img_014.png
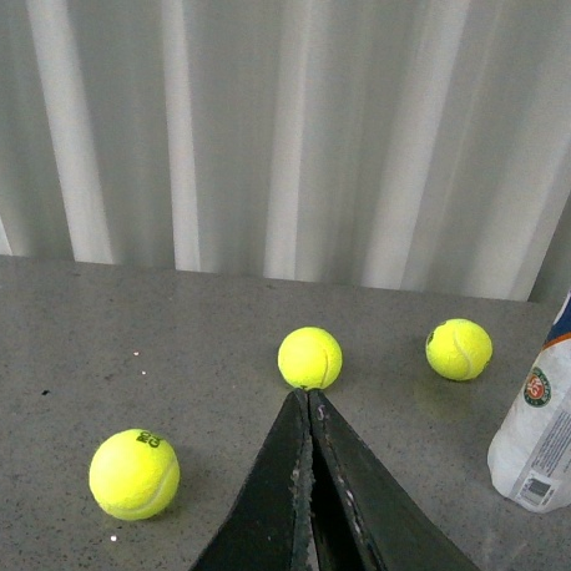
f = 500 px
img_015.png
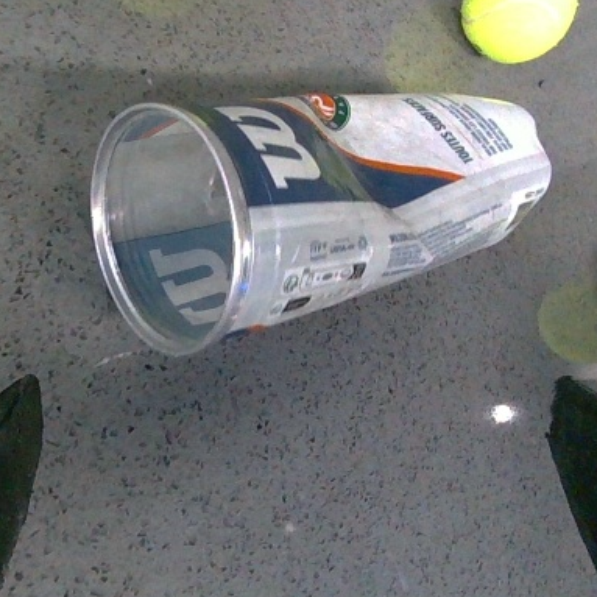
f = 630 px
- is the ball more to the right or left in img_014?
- left
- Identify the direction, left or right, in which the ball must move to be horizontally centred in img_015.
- left
